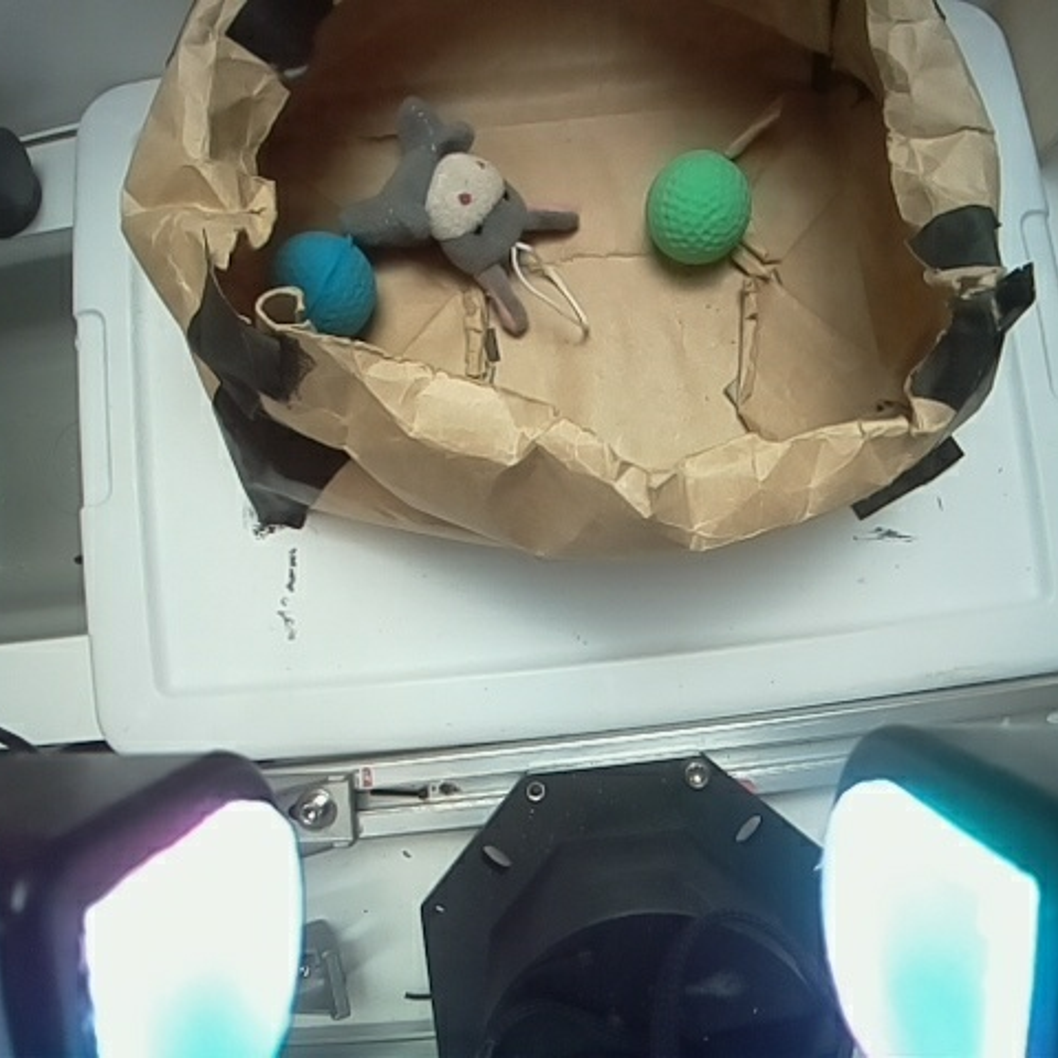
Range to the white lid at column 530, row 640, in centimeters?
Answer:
around 27.8 centimeters
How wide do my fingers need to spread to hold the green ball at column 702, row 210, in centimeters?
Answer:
around 3.9 centimeters
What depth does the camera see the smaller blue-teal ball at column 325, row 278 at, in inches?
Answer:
around 10.4 inches
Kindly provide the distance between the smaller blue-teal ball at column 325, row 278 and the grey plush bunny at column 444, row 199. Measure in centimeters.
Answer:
around 5.2 centimeters
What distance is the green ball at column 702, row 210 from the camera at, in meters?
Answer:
around 0.269 meters
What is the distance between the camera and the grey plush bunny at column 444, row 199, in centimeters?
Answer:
around 26.1 centimeters
